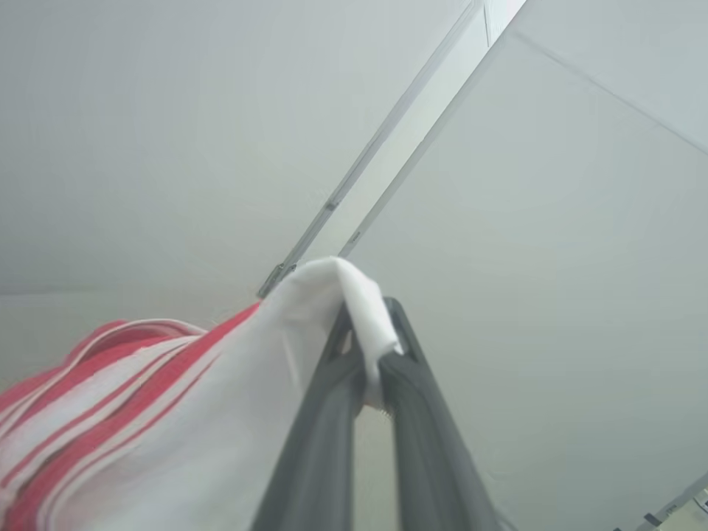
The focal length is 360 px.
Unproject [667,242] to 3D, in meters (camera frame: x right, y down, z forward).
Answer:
(0.630, -0.048, 0.678)

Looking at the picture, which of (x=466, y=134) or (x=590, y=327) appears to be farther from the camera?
(x=466, y=134)

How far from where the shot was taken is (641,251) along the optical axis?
69.6 centimetres

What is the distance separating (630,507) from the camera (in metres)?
0.687

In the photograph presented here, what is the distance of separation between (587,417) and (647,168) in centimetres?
53.3

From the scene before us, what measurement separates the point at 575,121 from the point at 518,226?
248mm

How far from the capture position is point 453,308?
2.735ft

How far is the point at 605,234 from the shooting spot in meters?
0.721

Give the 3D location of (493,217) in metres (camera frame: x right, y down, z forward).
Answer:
(0.316, -0.107, 0.805)

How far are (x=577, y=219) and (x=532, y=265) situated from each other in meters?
0.132

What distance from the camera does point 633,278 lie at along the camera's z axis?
0.699 meters

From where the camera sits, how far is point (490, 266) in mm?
806

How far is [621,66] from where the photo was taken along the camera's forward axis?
71.5cm

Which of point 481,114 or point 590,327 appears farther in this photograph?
point 481,114

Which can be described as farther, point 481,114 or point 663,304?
point 481,114

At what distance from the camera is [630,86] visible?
0.708 meters

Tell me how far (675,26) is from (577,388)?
30.67 inches
